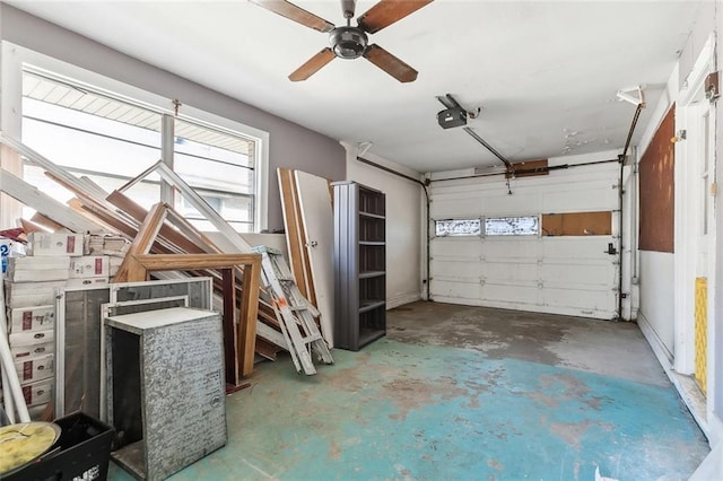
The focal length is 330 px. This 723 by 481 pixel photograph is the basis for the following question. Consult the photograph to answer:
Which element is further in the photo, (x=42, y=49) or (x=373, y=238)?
(x=373, y=238)

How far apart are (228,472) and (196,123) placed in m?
3.04

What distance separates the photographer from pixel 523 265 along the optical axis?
6.24 meters

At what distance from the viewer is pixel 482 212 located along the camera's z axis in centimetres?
662

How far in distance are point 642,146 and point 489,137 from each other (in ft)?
7.71

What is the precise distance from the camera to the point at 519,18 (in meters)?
2.27

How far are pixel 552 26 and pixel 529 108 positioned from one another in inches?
61.8

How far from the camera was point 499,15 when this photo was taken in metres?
2.23

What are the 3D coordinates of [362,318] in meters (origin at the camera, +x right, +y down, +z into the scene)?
(0.01, 1.08, 4.54)

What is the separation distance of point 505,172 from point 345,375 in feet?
17.0

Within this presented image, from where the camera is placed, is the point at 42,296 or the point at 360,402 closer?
the point at 42,296

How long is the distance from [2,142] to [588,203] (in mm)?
7159

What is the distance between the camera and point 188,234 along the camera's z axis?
290 cm

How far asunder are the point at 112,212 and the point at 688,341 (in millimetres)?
4682

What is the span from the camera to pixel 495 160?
616cm

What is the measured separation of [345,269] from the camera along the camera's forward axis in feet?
12.6

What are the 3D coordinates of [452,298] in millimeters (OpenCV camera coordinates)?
(1902, 1217, 6910)

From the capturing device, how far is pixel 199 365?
6.04 feet

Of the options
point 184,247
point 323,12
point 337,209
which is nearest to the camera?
point 323,12

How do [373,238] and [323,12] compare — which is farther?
[373,238]

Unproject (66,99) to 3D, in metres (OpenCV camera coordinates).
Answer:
(-2.29, -1.09, 2.56)

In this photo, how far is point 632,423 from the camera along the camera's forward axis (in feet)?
7.20

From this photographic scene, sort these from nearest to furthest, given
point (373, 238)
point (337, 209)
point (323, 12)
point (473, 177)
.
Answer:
point (323, 12) < point (337, 209) < point (373, 238) < point (473, 177)
